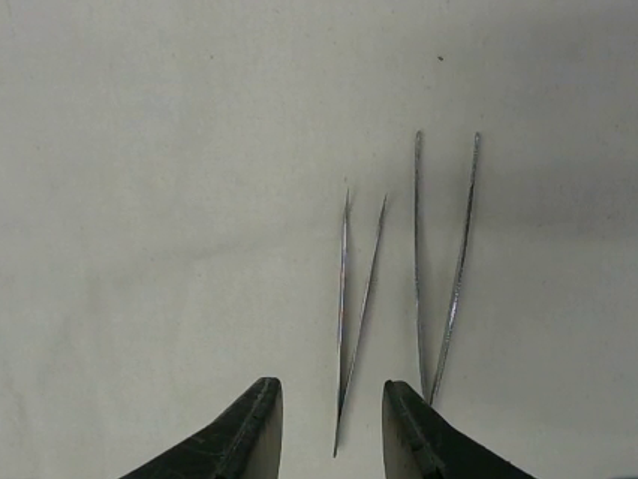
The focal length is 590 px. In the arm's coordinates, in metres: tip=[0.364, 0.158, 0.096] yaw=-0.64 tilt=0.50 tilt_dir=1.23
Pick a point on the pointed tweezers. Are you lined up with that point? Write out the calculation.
Pointed tweezers: pixel (343, 267)
Where the gripper would land: (359, 269)
Error right in the image ≈ -0.006 m
Error up in the image ≈ 0.002 m
Image right, in the arm's axes = (cos(yaw), sin(yaw)) = (cos(-0.64), sin(-0.64)) = (0.802, -0.597)
Image up, in the arm's axes = (-sin(yaw), cos(yaw)) = (0.597, 0.802)
Move = error right * image right + error up * image up = -0.006 * (0.802, -0.597) + 0.002 * (0.597, 0.802) = (-0.004, 0.005) m
New position = tip + move = (0.364, 0.158) + (-0.004, 0.005) = (0.360, 0.163) m
Distance to move = sqrt((-0.004)^2 + 0.005^2) = 0.006 m
Lined up (within 0.02 m)? 0.006 < 0.02, so yes
